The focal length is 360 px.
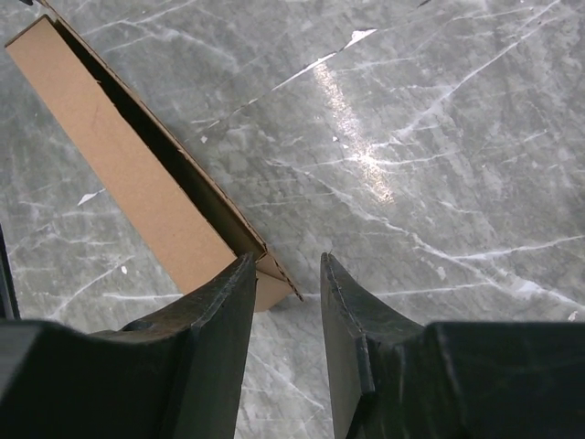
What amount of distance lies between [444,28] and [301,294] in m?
0.239

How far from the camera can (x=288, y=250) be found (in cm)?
29.3

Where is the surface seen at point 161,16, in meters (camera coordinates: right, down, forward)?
(-0.140, -0.204, 0.362)

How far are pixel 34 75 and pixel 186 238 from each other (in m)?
0.134

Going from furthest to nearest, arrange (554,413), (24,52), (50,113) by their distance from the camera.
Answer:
(50,113) > (24,52) > (554,413)

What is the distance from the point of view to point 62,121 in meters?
0.192

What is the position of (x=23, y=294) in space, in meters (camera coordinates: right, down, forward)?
(-0.283, 0.078, 0.365)

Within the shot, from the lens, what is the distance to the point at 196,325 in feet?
0.249

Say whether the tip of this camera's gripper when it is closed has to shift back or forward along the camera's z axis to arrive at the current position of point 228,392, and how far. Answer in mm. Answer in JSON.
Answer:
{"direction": "back", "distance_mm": 52}

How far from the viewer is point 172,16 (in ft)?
1.175

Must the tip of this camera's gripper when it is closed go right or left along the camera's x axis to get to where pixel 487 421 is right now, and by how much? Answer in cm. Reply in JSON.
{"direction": "right", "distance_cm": 2.0}

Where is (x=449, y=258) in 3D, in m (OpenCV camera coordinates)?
(0.108, 0.029, 0.259)

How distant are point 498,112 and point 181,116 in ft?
0.886

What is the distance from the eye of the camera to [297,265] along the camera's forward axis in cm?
28.9

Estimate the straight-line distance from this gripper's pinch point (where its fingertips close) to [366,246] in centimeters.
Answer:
13.9

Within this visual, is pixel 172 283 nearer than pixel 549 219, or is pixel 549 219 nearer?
pixel 549 219

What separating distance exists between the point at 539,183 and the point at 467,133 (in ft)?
0.197

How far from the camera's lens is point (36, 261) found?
366 mm

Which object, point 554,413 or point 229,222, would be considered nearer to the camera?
point 554,413

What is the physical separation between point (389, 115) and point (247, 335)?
0.218 meters

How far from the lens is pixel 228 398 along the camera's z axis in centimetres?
9.9

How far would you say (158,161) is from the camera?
0.179 meters

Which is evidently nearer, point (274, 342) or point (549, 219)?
point (549, 219)

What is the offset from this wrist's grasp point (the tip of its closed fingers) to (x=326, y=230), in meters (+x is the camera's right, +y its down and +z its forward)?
(0.027, -0.009, 0.137)

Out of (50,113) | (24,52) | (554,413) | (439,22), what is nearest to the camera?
(554,413)

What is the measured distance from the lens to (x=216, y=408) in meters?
0.085

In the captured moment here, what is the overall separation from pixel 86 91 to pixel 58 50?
34 millimetres
